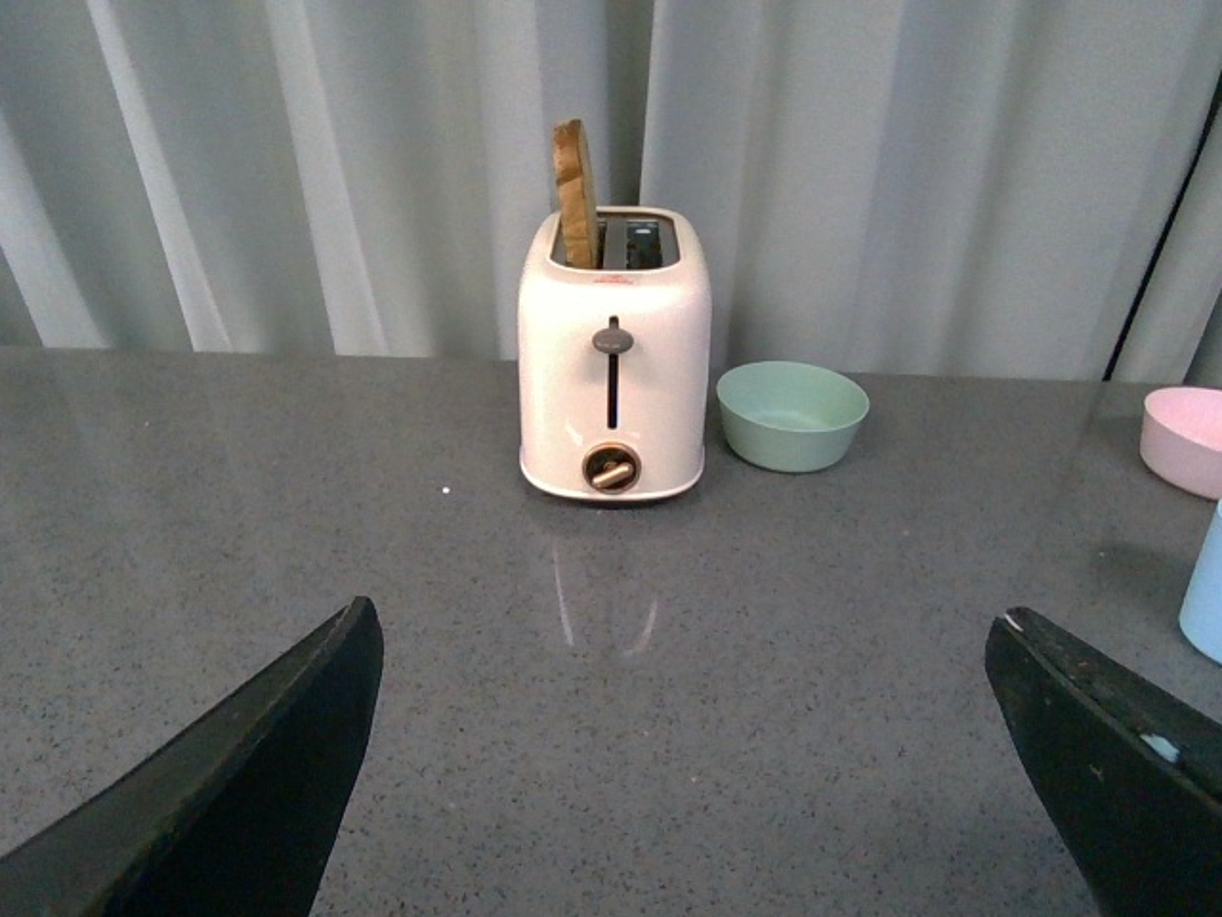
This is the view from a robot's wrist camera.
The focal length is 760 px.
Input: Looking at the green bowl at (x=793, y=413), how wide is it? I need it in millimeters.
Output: I'd say 116 mm.
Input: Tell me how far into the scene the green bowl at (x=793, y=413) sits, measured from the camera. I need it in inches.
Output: It's 26.1 in away.
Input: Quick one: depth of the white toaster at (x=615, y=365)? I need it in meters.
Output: About 0.469 m.
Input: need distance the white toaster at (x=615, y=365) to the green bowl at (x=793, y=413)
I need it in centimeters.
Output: Around 24.8 cm.
